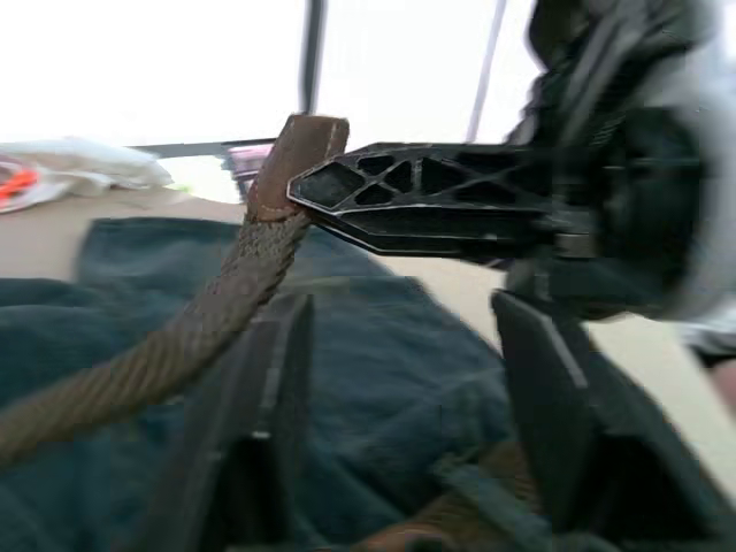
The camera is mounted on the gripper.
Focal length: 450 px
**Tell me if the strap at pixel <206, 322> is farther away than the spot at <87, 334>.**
no

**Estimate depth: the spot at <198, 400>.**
Somewhere near 6.4 centimetres.

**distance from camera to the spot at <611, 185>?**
The camera is 11.3 centimetres from the spot at <611, 185>.

